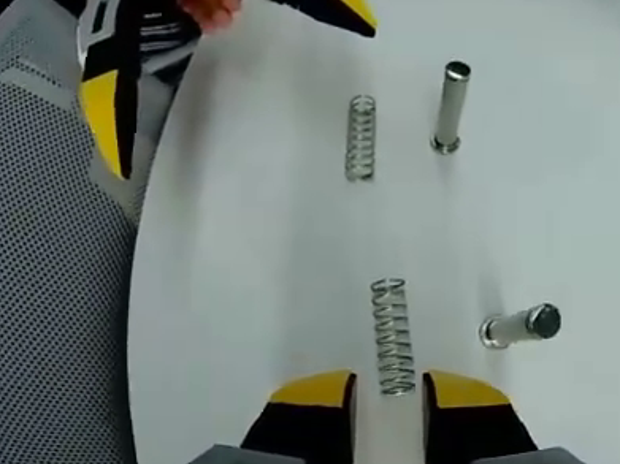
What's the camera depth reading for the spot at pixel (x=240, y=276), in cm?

Approximately 17.3 cm.

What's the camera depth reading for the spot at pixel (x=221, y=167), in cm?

Approximately 20.5 cm.

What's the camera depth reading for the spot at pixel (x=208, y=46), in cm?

Approximately 26.9 cm.

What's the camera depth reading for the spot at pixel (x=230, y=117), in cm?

Approximately 22.0 cm.

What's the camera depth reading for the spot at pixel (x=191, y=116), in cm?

Approximately 23.3 cm.

